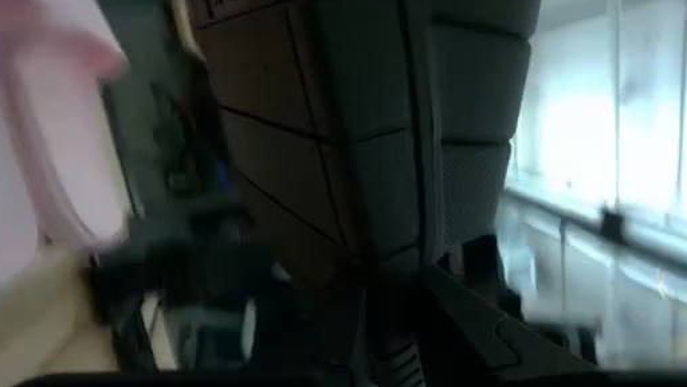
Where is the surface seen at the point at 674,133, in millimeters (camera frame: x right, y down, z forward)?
(2160, -389, 2797)

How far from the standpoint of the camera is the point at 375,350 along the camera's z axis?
0.104 meters

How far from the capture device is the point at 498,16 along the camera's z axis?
0.093 metres

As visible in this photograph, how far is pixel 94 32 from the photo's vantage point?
0.944 feet

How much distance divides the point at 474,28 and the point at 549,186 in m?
4.225

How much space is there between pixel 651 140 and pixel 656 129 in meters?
0.083

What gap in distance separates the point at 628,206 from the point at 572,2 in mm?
1652

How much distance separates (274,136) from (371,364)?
6.3 cm

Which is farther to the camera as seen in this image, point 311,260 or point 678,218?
point 678,218

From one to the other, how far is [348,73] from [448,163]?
0.101 feet

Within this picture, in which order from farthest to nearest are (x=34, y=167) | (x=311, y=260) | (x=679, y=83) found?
(x=679, y=83)
(x=34, y=167)
(x=311, y=260)

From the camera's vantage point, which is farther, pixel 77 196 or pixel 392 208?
pixel 77 196

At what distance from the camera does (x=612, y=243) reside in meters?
3.209

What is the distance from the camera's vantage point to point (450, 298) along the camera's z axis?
0.081 metres

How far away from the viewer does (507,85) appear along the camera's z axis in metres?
0.098

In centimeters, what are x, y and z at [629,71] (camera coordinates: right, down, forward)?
(201.1, -85.0, 303.3)

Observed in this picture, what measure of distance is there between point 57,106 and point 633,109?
11.799 ft

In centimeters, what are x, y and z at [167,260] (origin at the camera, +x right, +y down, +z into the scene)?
(-25.8, 9.8, 63.3)

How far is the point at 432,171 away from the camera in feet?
0.314

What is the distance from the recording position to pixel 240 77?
11.4 cm

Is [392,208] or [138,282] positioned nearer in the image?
[392,208]

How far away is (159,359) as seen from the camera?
719mm

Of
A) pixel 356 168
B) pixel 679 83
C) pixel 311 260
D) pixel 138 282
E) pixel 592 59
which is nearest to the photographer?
pixel 356 168
